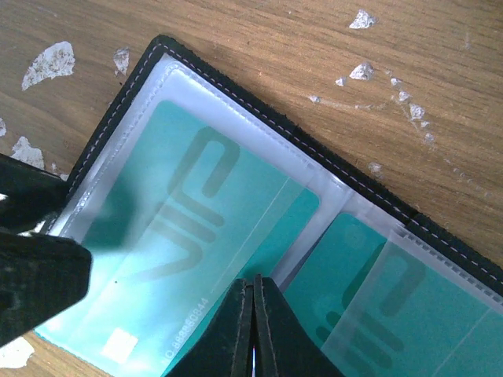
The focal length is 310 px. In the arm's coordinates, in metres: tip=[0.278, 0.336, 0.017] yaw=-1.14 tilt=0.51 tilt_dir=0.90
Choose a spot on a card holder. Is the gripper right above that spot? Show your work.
Card holder: pixel (200, 192)
Spot straight below the gripper: (254, 295)
Gap right in the picture ≈ -0.015 m
Gap up in the picture ≈ 0.033 m
Picture right, in the arm's axes = (cos(yaw), sin(yaw)) = (cos(-1.14), sin(-1.14)) = (0.418, -0.909)
Picture up, in the arm's axes = (-sin(yaw), cos(yaw)) = (0.909, 0.418)
Move = gap right * picture right + gap up * picture up = -0.015 * (0.418, -0.909) + 0.033 * (0.909, 0.418) = (0.024, 0.027) m
New position = tip + move = (0.278, 0.336) + (0.024, 0.027) = (0.302, 0.363) m
Length of the move = sqrt(0.024^2 + 0.027^2) = 0.036 m
Lined up (within 0.02 m)? 0.036 >= 0.02, so no
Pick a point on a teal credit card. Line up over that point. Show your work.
Teal credit card: pixel (385, 316)
Spot straight below the gripper: (254, 295)
Gap right in the picture ≈ 0.037 m
Gap up in the picture ≈ -0.001 m
Picture right, in the arm's axes = (cos(yaw), sin(yaw)) = (cos(-1.14), sin(-1.14)) = (0.418, -0.909)
Picture up, in the arm's axes = (-sin(yaw), cos(yaw)) = (0.909, 0.418)
Move = gap right * picture right + gap up * picture up = 0.037 * (0.418, -0.909) + (-0.001) * (0.909, 0.418) = (0.015, -0.034) m
New position = tip + move = (0.278, 0.336) + (0.015, -0.034) = (0.293, 0.302) m
Length of the move = sqrt(0.015^2 + (-0.034)^2) = 0.037 m
Lined up before the move (within 0.02 m)? 0.037 >= 0.02, so no
